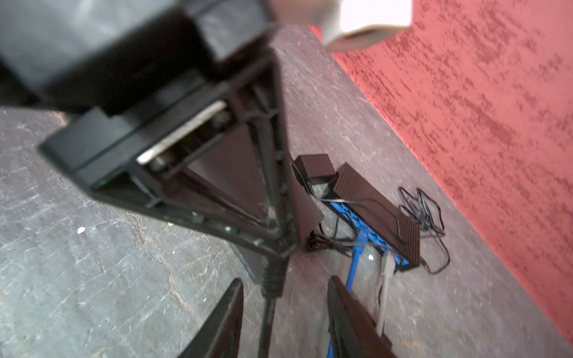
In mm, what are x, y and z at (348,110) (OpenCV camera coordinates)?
(138, -124, 426)

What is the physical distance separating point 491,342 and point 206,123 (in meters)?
0.449

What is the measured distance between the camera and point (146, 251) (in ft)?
0.568

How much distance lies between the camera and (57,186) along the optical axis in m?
0.169

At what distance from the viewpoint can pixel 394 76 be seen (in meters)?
0.458

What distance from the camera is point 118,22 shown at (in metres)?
0.035

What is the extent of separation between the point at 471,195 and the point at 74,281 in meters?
0.603

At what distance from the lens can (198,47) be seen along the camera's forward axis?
49 mm

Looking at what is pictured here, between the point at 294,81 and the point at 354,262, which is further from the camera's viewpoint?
the point at 294,81

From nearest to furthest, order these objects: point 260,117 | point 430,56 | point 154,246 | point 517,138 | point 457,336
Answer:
point 260,117 → point 154,246 → point 457,336 → point 517,138 → point 430,56

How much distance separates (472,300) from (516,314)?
10.4cm

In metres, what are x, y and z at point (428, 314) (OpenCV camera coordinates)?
(0.188, 0.171, 0.261)

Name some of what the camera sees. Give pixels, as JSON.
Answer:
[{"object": "black cable", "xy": [267, 322]}]

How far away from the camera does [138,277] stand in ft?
0.534

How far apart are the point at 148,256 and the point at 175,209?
141mm

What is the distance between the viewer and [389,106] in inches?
19.02

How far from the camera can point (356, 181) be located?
0.285 m

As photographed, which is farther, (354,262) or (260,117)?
(354,262)
